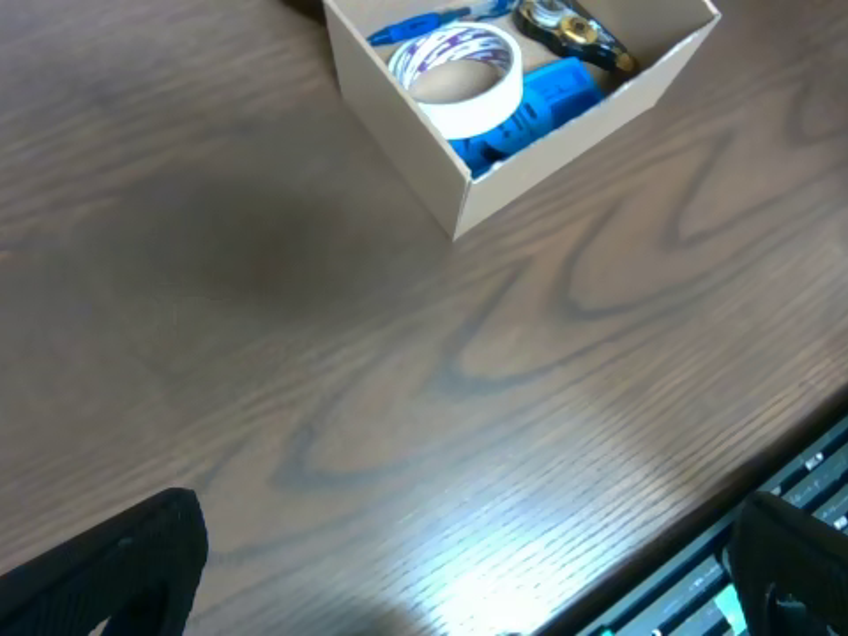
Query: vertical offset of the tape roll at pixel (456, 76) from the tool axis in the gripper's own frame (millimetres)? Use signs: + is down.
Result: -47
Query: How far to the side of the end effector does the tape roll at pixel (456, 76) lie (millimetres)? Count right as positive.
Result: -7
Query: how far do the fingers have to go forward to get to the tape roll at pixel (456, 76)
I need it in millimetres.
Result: 380
